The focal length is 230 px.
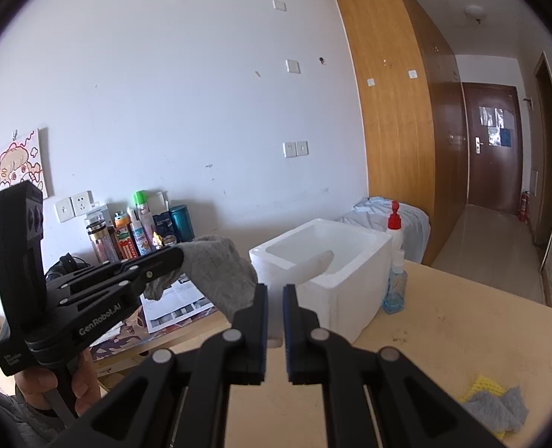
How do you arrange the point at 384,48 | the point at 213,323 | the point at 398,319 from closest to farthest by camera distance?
1. the point at 398,319
2. the point at 213,323
3. the point at 384,48

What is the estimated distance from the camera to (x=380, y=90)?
1366mm

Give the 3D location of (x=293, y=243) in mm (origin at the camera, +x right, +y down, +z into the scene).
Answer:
(31, 36, 415)

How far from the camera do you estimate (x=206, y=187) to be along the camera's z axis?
1.008 meters

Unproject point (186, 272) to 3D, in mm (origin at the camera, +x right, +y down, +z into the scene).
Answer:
(-78, 43, 187)

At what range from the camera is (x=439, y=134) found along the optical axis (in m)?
1.274

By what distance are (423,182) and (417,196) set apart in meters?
0.122

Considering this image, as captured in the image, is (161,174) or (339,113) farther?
(339,113)

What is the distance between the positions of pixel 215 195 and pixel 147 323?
0.707m

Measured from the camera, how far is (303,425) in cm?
21.1

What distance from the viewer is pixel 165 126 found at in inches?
32.85

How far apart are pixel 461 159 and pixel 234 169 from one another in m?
2.699

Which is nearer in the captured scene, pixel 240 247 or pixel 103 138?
pixel 103 138

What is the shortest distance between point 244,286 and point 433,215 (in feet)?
5.485

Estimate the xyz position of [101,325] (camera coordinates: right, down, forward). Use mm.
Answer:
(-98, 56, 91)

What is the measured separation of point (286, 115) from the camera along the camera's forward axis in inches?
46.66

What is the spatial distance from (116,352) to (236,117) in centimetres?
105.0

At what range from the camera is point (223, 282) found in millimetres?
198

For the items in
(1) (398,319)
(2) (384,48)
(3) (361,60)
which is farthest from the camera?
(3) (361,60)

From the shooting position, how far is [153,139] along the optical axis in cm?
81.8

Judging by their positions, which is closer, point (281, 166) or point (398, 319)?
point (398, 319)

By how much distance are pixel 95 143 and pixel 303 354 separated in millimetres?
1013

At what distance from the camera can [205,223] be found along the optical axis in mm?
1038
